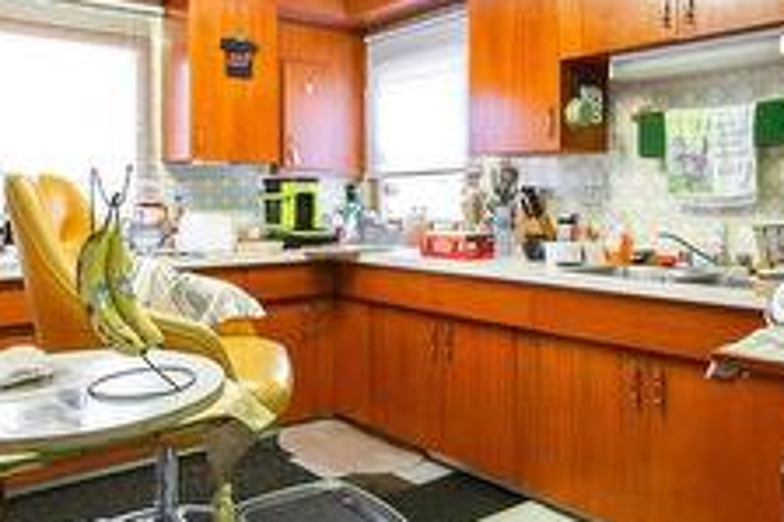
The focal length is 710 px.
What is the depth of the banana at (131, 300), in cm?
114.7
